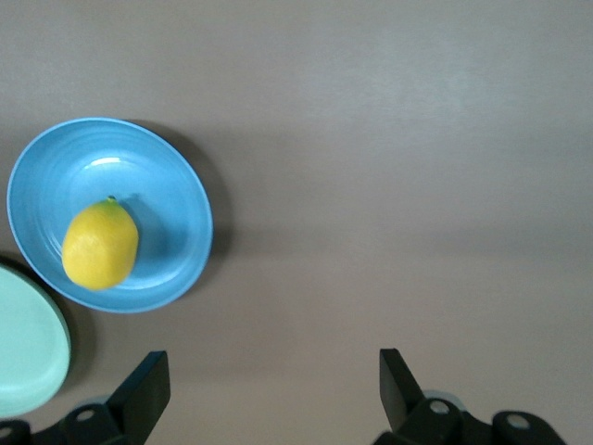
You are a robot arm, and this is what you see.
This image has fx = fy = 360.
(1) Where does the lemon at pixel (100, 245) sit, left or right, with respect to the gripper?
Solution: left
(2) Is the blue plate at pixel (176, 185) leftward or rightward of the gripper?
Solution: left
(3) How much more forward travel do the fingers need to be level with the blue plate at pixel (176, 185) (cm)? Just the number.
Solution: 20.5
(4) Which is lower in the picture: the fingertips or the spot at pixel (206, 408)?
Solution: the spot at pixel (206, 408)
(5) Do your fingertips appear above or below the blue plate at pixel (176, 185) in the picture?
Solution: below
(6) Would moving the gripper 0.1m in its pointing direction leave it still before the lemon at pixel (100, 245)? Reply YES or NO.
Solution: YES
